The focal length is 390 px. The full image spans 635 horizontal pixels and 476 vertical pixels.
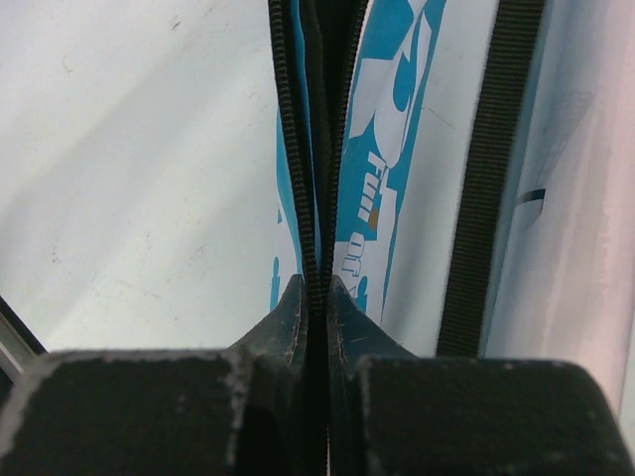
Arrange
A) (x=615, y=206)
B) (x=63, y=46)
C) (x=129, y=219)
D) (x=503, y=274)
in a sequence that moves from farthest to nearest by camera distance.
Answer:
1. (x=63, y=46)
2. (x=129, y=219)
3. (x=503, y=274)
4. (x=615, y=206)

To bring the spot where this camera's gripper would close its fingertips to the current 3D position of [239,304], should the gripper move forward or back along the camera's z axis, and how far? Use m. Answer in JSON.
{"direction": "forward", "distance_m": 0.114}

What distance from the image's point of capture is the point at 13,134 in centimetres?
30.3

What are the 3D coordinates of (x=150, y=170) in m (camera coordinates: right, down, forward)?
(-0.128, -0.053, 0.287)

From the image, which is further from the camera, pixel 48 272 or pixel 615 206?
pixel 48 272

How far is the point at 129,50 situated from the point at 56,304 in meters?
0.205

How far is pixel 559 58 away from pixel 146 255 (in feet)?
0.981

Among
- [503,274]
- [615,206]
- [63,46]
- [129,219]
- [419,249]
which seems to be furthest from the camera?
[63,46]

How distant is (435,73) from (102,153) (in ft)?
0.840

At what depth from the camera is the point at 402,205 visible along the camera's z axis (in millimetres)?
264

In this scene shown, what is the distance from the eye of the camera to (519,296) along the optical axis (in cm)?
21.4

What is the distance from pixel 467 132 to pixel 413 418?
0.904 feet

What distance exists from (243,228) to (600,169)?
216 mm

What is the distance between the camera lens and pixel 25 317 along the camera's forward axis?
0.274 m

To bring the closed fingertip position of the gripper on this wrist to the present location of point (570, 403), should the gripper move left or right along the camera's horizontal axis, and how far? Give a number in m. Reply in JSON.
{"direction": "right", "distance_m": 0.022}

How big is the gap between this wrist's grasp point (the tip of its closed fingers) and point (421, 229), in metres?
0.134

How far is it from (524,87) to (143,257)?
0.288 m

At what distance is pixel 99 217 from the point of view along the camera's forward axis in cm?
28.3

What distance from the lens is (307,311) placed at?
10.6 centimetres

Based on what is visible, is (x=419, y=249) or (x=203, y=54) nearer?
(x=419, y=249)

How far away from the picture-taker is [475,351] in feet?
0.793

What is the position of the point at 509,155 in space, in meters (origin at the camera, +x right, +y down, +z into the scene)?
(0.125, -0.057, 0.256)

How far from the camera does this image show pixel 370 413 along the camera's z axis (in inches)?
1.23

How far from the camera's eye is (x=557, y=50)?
0.782 ft

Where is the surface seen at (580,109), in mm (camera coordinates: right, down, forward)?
(144, -73, 213)

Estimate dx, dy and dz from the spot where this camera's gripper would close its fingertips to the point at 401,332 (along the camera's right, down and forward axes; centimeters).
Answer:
(5.3, 4.3, 10.2)
